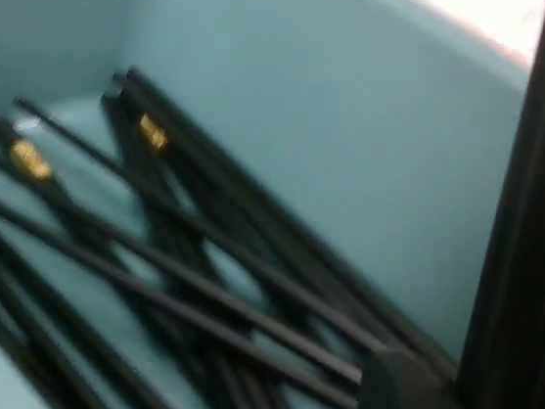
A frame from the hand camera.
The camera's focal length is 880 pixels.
(1) The spot at <494, 257> closer than the spot at <102, 113>? (yes/no)
Solution: Yes.
(2) The spot at <69, 210> — depth? Use a full sentence.
Solution: Along the camera's viewing axis, the spot at <69, 210> is 29.5 centimeters out.
(3) How much distance separates the camera from the spot at <496, 191>? Use a full sentence.
Solution: The z-distance from the camera to the spot at <496, 191> is 30.8 centimeters.
(4) At what distance from the camera does the spot at <394, 0> appear? Use a full sentence.
Solution: The distance between the lens and the spot at <394, 0> is 31.5 centimeters.
